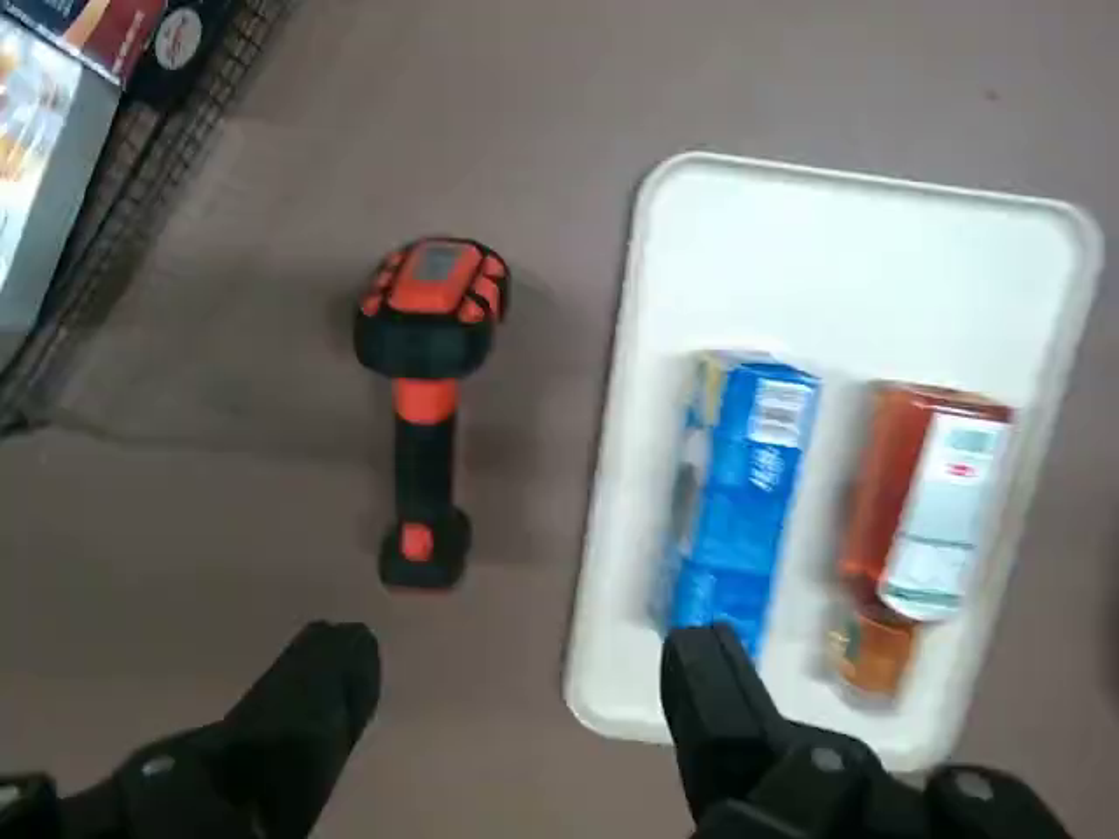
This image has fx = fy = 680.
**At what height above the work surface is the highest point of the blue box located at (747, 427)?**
Its top is 5.7 centimeters up.

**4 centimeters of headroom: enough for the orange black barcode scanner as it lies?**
no

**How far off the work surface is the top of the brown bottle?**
It reaches 6.0 centimeters.

